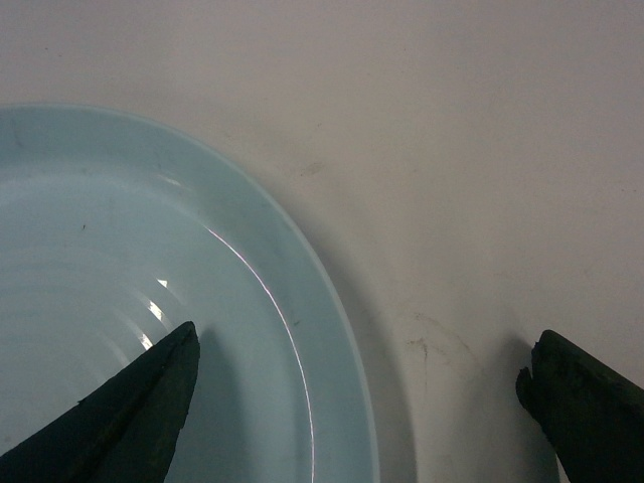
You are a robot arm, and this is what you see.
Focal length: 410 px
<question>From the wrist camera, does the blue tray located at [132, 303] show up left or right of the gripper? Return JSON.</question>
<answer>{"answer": "left"}</answer>
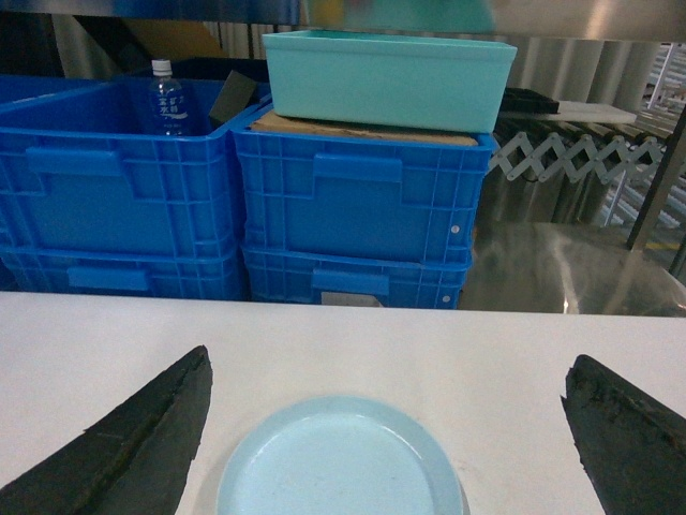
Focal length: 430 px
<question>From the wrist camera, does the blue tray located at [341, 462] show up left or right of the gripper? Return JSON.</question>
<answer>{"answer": "left"}</answer>
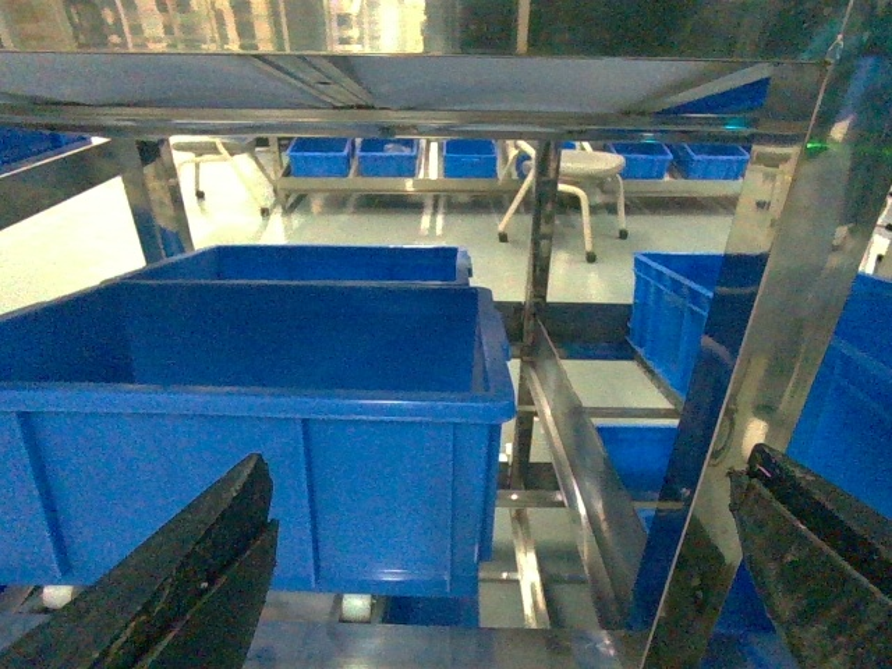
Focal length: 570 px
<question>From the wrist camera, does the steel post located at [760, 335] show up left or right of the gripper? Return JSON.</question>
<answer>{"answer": "right"}</answer>
